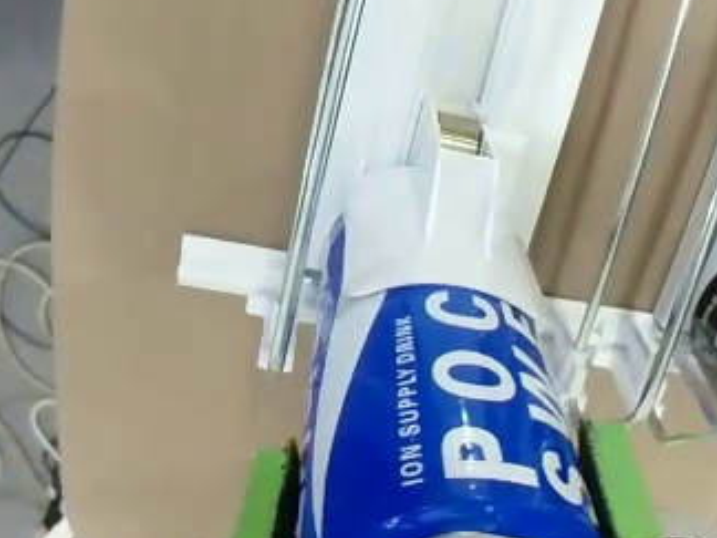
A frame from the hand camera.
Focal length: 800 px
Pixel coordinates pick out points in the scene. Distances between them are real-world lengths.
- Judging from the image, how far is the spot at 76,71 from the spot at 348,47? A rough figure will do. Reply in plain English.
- distance from the spot at 76,71 to the spot at 348,47 is roughly 8 centimetres
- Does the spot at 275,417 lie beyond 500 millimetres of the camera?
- No.
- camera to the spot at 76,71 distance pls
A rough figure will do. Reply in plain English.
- From where the picture was taken, the spot at 76,71 is about 22 centimetres away.
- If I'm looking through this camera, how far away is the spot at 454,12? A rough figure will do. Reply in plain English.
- The range from the camera to the spot at 454,12 is 21 centimetres.
